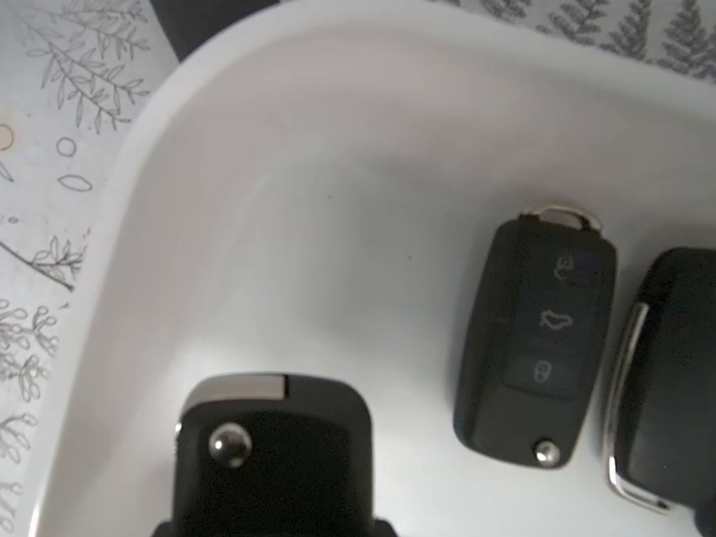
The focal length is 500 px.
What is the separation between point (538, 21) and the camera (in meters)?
0.16

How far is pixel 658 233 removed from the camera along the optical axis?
0.17 meters

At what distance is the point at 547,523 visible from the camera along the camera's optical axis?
16.6 cm

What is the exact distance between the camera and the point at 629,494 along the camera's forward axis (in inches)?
6.27

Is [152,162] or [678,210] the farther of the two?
[678,210]

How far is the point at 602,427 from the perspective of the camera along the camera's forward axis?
0.16 metres

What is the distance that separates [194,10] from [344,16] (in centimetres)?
6.6

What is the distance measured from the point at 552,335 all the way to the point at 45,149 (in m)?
0.16

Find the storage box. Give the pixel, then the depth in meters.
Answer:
(261,47), 0.092 meters

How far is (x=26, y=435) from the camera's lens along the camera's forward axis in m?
0.15

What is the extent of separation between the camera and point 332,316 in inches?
6.10

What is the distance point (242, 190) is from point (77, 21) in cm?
7.4

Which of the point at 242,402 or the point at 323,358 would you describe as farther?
the point at 323,358

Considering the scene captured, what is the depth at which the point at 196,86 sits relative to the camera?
90mm

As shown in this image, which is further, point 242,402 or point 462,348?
point 462,348

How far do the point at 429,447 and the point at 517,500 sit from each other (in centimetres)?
3.1

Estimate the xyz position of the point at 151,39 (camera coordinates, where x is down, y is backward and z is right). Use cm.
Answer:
(-6.8, -15.0, -6.6)

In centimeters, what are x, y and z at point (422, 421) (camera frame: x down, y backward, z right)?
(4.3, -16.0, 1.8)

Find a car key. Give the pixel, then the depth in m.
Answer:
(271, 458), 0.078 m
